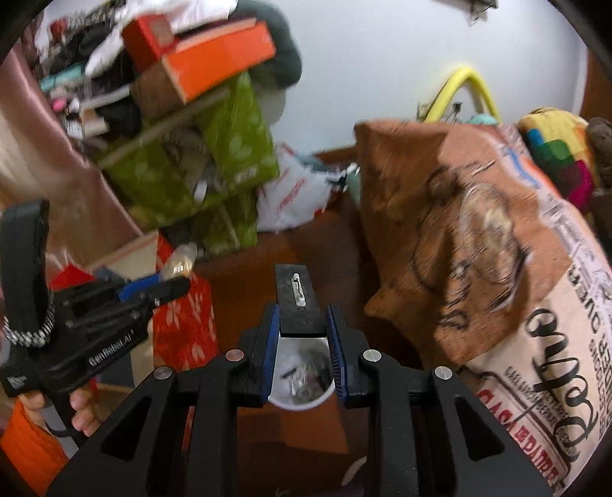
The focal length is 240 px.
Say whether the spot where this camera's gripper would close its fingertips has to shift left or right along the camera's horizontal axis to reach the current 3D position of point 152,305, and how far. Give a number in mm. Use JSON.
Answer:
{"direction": "left", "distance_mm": 103}

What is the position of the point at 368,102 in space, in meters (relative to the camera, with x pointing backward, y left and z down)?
(-0.865, -0.310, -0.673)

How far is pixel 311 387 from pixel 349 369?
593 mm

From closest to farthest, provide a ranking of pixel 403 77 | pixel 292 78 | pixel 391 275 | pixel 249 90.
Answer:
pixel 391 275
pixel 249 90
pixel 292 78
pixel 403 77

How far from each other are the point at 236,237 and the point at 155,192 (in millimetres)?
365

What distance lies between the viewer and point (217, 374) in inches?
2.61

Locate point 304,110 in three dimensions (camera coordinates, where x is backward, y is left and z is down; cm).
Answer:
(-86.8, -2.4, -60.3)

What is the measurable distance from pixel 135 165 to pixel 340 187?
0.744 meters

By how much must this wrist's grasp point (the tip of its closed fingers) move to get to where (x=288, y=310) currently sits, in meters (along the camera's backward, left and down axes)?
(0.004, 0.007, -0.005)

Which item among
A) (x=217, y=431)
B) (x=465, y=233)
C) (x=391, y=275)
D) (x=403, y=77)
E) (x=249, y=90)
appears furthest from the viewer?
(x=403, y=77)

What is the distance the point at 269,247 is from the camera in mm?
877

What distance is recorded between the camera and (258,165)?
532 mm

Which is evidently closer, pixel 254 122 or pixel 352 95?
pixel 254 122

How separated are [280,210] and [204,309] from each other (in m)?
0.436

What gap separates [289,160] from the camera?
0.762 m

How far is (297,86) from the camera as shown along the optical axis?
772 millimetres

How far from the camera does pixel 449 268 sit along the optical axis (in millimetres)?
251

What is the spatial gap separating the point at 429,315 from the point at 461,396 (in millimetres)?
285

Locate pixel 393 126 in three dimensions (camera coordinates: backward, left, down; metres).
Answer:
(-0.355, -0.171, -0.227)

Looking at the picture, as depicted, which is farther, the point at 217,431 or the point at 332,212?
the point at 332,212

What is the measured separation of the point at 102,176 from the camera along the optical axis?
0.398 m

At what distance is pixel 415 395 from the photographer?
0.198ft

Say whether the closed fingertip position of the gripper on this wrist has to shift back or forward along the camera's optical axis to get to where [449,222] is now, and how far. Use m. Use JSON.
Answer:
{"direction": "forward", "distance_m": 0.112}

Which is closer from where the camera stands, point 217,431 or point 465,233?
point 217,431

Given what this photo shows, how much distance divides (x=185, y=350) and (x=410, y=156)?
0.616 m

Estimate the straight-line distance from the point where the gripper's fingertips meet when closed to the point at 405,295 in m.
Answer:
0.238

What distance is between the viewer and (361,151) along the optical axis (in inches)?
17.49
